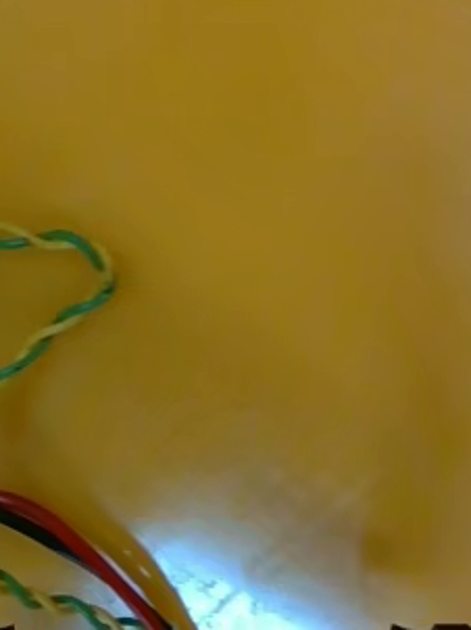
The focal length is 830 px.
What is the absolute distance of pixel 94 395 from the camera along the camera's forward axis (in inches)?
4.18

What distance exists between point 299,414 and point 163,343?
20mm

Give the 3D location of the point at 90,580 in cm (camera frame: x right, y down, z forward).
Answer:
(-2.1, 3.7, 11.9)

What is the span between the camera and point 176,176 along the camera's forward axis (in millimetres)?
94

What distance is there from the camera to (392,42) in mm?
88

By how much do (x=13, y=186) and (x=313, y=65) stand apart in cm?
3.7

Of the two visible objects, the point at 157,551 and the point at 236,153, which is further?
the point at 157,551

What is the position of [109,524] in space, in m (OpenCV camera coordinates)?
(-0.017, 0.029, 0.115)

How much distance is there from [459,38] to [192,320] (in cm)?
4.5

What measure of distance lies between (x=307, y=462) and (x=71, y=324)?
3.6 centimetres

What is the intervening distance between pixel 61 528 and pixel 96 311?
0.03 meters

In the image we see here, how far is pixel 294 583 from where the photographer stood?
0.389 feet

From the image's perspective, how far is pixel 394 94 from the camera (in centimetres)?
9.0

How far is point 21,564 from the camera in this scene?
4.63 inches

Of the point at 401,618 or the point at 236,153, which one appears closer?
the point at 236,153

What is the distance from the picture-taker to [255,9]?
0.09 meters

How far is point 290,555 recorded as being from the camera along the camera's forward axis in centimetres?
11.7

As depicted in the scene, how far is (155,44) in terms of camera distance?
88 millimetres

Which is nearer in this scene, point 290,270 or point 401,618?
point 290,270

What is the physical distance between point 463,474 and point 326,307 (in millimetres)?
31

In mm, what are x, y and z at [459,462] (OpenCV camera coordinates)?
(29, 19, 110)
